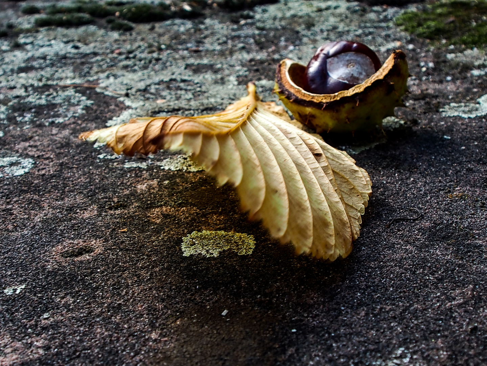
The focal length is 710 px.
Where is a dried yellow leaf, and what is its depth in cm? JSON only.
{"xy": [264, 170], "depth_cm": 23.6}
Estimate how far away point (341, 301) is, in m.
0.224
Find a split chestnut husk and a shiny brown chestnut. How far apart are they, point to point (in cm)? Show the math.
Split chestnut husk: pixel (344, 102), depth ≈ 28.7 cm
Shiny brown chestnut: pixel (340, 67), depth ≈ 29.9 cm
Difference in the image plane ≈ 1.6 cm
Depth difference = 29.9 - 28.7 = 1.2 cm
Distance = sqrt(difference in the image plane^2 + depth difference^2) = sqrt(1.6^2 + 1.2^2) = 2.0 cm
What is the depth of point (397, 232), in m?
0.247
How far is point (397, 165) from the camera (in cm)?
28.4
